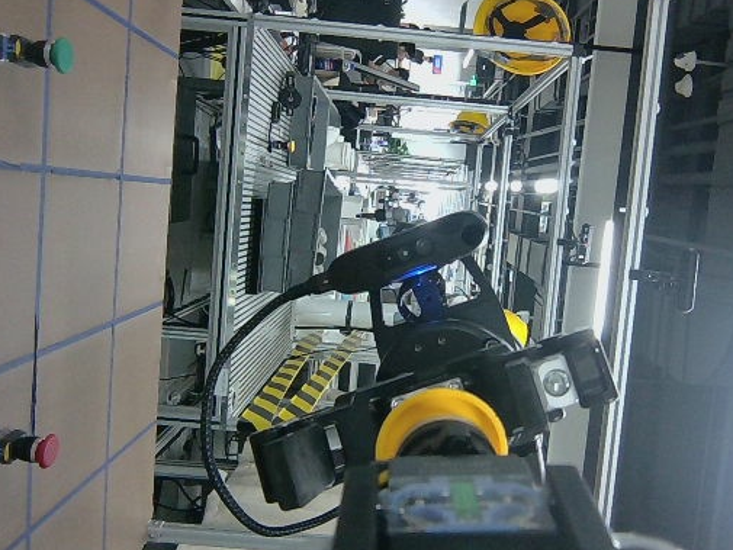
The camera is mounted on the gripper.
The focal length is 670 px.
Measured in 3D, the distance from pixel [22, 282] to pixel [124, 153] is 329 mm.
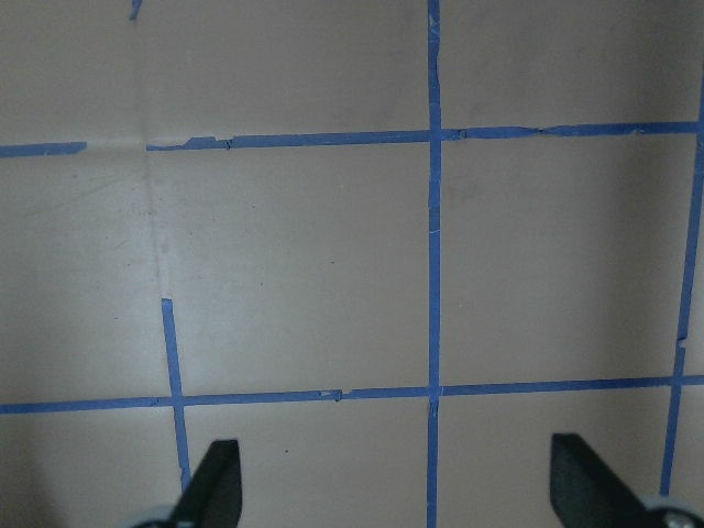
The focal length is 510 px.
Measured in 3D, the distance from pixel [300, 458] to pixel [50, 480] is 252 mm.
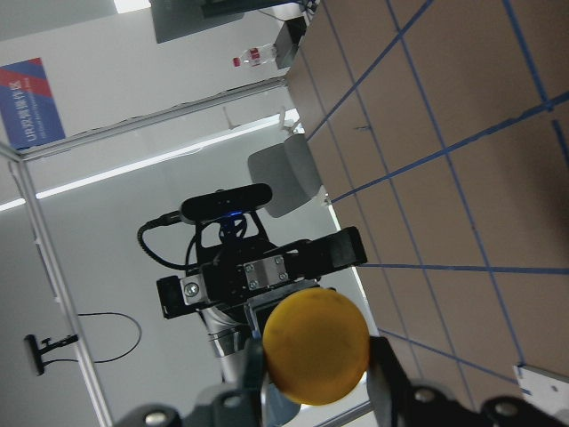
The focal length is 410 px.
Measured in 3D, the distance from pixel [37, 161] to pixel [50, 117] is 1249 mm.
